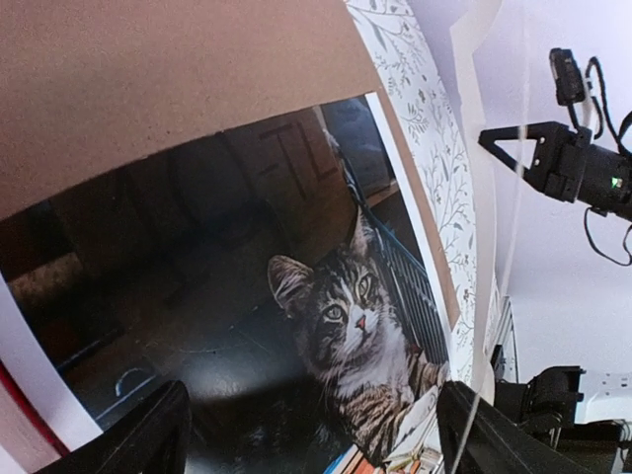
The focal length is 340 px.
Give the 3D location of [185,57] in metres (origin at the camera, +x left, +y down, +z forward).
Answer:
(0.065, -0.089, 0.147)

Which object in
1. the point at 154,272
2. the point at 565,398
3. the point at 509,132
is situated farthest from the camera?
the point at 565,398

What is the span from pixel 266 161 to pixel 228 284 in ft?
0.229

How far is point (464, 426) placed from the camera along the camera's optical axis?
2.91 inches

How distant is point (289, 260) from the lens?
0.184 m

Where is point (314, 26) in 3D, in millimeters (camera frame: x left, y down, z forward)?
(-1, -158, 225)

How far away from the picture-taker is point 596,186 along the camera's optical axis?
0.716ft

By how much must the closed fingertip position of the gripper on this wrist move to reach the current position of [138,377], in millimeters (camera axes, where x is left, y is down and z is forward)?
(71, 7, 22)

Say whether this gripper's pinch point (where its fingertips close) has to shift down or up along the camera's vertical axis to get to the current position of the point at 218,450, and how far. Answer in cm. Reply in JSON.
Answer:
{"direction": "down", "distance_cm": 5.3}

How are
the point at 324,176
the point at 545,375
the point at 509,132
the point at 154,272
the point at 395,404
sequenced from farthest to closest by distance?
the point at 545,375 > the point at 509,132 > the point at 395,404 > the point at 324,176 > the point at 154,272

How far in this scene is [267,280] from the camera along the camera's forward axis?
0.171 metres

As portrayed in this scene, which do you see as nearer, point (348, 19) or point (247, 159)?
point (247, 159)

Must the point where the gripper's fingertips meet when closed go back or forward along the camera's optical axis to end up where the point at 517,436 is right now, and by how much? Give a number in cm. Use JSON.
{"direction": "back", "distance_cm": 3.7}

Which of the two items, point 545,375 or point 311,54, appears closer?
point 311,54

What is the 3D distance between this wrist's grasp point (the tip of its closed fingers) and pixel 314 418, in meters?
0.106

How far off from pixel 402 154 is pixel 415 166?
0.081 feet

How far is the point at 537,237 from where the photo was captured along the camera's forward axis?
0.482m

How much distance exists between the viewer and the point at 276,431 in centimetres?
16.0

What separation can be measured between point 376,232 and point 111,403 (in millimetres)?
202

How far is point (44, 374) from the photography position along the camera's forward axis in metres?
0.088

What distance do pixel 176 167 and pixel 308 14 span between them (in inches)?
6.77

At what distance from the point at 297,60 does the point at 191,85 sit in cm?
8.8

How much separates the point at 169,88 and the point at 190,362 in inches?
4.99

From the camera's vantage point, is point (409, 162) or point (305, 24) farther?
point (409, 162)

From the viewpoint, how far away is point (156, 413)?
72mm

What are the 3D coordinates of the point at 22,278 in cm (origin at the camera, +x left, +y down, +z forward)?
(10.4, 1.7, 8.8)

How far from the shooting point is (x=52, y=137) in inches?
3.97
